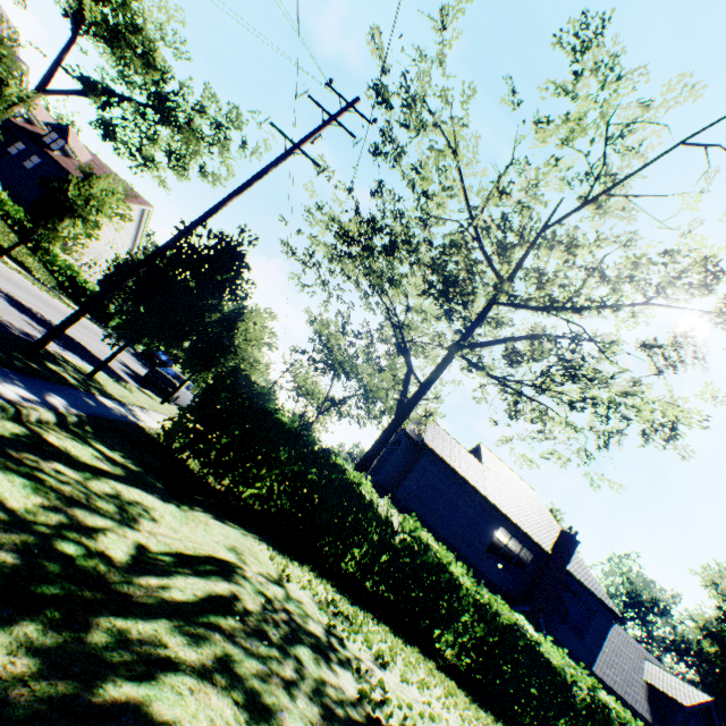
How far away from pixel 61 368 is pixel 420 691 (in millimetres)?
11045

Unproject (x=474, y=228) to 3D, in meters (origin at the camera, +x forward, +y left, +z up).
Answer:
(11.09, -3.41, 4.11)

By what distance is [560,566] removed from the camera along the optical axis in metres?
21.4

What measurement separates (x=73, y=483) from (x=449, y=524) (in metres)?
20.0

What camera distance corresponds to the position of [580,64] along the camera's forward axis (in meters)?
8.73

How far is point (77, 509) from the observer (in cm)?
459

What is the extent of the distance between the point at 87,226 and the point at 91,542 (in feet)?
66.2

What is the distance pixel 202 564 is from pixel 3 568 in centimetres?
265

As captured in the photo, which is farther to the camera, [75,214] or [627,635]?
[627,635]

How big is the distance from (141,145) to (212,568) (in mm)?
26661

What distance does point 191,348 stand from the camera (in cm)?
1809

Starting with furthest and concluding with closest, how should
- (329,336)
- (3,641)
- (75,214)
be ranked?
1. (329,336)
2. (75,214)
3. (3,641)

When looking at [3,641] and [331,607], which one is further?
[331,607]

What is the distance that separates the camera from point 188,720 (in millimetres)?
2531

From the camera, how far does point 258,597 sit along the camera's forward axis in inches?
206

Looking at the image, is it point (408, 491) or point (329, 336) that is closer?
point (408, 491)

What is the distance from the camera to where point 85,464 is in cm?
598

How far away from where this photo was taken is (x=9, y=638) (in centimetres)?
249

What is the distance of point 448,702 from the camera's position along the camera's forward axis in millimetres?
6793

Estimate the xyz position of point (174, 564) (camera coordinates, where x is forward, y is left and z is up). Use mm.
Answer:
(4855, 2526, -2693)

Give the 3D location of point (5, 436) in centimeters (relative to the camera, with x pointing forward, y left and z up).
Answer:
(494, 487, -100)

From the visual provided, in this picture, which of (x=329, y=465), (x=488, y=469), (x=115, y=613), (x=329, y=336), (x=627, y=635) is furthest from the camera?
(x=329, y=336)

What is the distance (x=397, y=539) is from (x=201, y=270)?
410 inches
